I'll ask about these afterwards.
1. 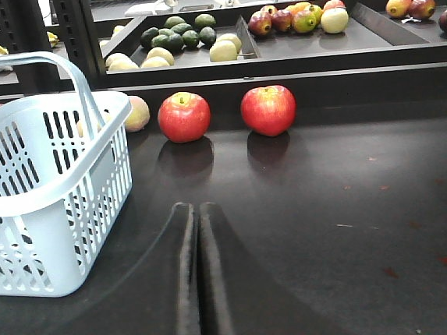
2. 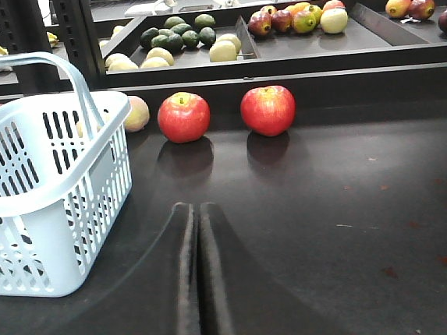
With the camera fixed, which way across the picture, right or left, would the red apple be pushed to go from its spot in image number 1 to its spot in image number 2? left
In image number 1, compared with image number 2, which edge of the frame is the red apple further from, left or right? left
